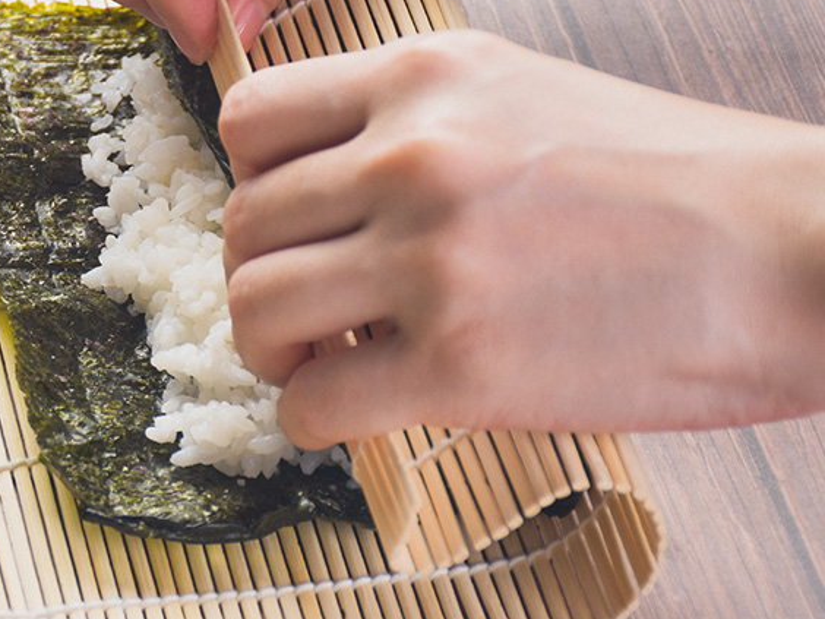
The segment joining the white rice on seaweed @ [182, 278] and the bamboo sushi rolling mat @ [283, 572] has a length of 85 mm.
